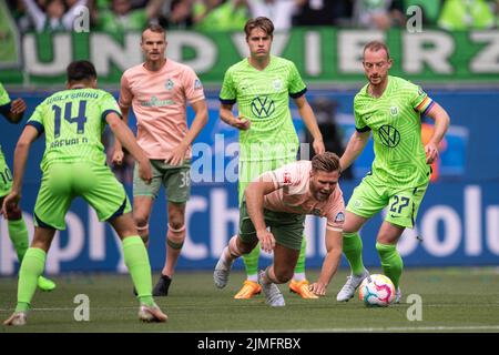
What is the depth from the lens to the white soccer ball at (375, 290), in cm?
1128.9
